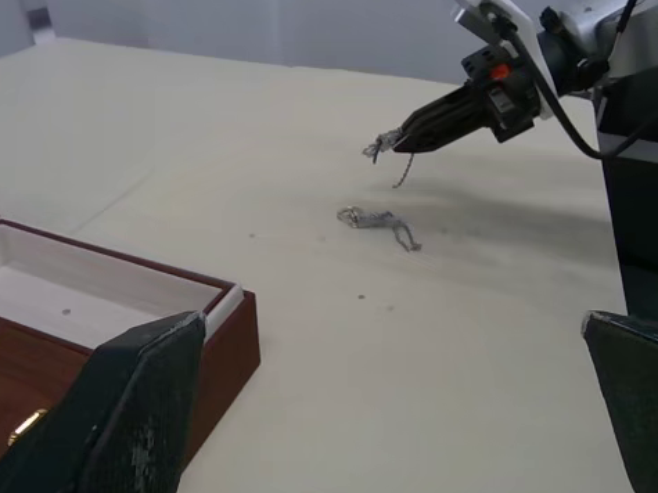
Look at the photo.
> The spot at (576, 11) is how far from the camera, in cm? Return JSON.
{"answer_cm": 35.9}
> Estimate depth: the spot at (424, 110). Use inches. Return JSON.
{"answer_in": 16.0}
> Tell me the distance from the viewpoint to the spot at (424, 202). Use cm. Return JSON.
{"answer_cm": 45.2}
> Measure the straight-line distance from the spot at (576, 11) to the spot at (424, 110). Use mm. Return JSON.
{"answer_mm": 117}
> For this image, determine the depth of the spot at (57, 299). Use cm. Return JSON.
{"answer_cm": 30.0}
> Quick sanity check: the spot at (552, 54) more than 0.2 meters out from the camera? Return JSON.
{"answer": true}
